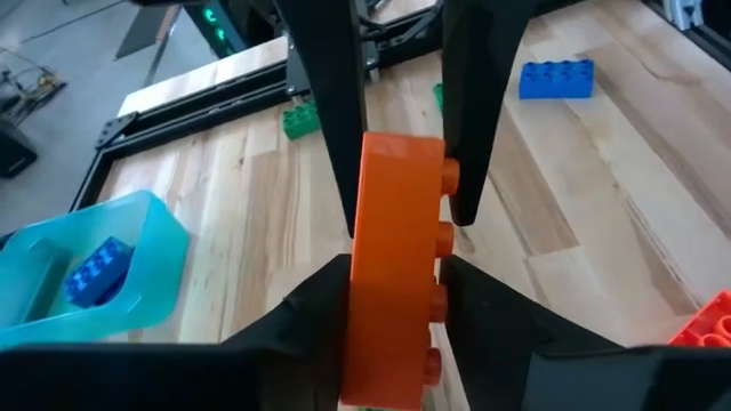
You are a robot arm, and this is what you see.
If the blue brick @ <552, 79> shifted slightly left in the frame, would the horizontal distance between the blue brick @ <552, 79> and the green studded plastic brick @ <300, 120> shrink? yes
If the camera's view of one object were obstructed by the other after lining them up, which would be doing the obstructing, the red-orange block @ <402, 238> or the blue brick @ <552, 79>? the red-orange block
Suppose a calibration error shifted a marker from the blue brick @ <552, 79> to the red-orange block @ <402, 238>. In which direction is the shift, left or right? left
